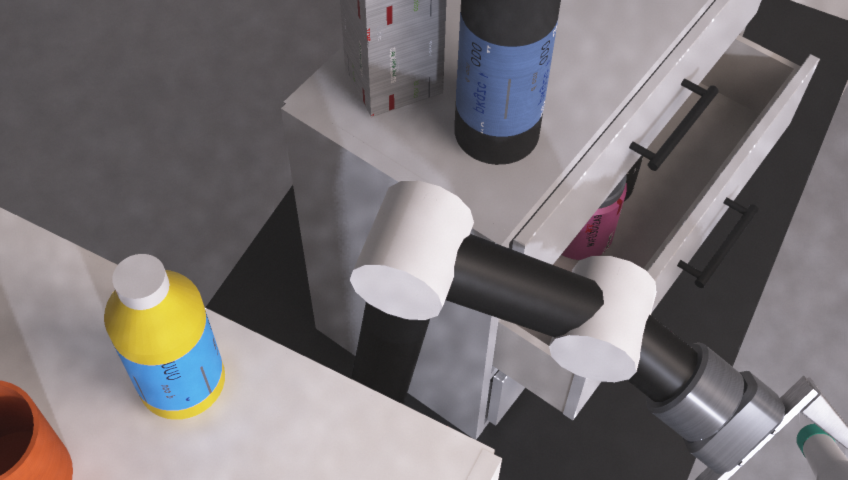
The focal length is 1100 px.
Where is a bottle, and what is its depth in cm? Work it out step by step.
Position in the image: (164, 338)
Opposite edges: (120, 357), (206, 314)
Size in pixels = sqrt((206 - 120)^2 + (357 - 314)^2) = 96 px
Actual size: about 5.7 cm
Depth = focal length * actual size / size in pixels = 1100 * 5.7 / 96 = 65.3 cm
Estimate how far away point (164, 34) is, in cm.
277.0
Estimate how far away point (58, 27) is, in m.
2.780
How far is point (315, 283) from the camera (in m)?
1.236
